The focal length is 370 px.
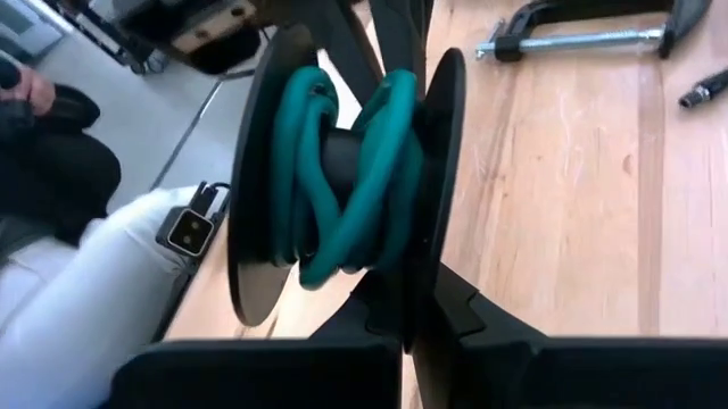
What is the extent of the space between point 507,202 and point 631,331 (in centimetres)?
11.5

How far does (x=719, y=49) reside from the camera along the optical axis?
270 millimetres

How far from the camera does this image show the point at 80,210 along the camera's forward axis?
2.620 feet

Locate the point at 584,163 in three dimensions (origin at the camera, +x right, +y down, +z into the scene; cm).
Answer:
(16.8, -3.0, 27.6)

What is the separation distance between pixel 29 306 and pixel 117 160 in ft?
1.436

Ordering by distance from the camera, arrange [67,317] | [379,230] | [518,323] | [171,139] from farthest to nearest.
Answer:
[171,139] → [67,317] → [379,230] → [518,323]

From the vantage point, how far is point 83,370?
0.531 meters

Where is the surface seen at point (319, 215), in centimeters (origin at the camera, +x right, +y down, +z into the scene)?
(-1.0, 0.3, 8.4)

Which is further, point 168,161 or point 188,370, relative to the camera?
point 168,161

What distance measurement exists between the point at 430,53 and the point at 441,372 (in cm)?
41.6

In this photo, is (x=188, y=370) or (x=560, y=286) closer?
(x=188, y=370)

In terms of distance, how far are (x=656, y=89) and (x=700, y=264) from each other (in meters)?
0.141

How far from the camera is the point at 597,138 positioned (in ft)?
0.920

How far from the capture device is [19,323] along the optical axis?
0.554 metres

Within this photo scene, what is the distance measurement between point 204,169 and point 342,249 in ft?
7.515

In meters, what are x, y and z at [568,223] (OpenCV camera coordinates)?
(0.146, 0.014, 0.259)

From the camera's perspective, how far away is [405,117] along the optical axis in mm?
82

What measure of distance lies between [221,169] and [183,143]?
59.4cm

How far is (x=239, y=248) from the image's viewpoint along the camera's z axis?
0.256 ft

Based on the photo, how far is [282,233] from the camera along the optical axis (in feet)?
0.283

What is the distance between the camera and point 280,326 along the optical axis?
330 millimetres

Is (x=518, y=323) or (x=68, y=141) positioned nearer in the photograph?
(x=518, y=323)

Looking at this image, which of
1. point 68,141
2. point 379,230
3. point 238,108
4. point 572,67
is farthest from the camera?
point 238,108
